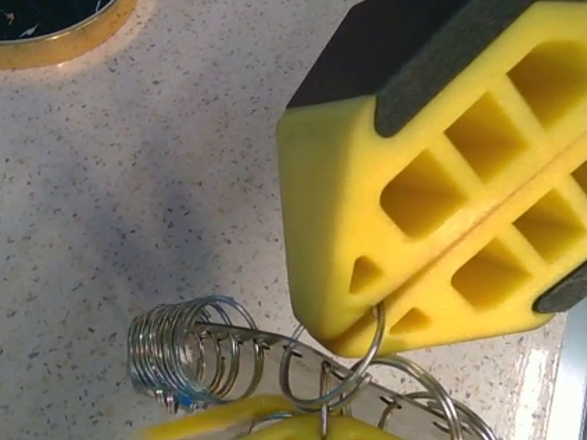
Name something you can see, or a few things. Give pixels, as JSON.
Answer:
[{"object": "keyring", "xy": [200, 344]}]

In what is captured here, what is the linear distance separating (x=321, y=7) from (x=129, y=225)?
224mm

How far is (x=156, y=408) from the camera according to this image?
25.9cm

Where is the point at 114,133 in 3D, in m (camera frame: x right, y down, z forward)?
(-0.111, -0.053, 0.344)

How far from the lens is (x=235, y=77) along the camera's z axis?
1.223 ft

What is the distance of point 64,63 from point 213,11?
111 millimetres

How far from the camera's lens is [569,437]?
0.261 m

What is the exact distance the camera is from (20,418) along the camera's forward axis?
0.255 meters

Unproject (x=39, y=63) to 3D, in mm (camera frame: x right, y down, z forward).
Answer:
(-166, -102, 365)

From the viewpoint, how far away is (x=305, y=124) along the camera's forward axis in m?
0.082

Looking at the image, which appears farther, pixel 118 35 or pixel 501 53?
pixel 118 35

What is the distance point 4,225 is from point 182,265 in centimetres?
10.3

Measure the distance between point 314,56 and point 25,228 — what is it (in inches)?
8.61

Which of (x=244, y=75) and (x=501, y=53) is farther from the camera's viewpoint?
(x=244, y=75)

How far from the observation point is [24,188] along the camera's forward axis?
1.050ft

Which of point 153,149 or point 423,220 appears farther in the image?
point 153,149

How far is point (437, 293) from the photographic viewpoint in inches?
3.28

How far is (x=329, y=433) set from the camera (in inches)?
3.15
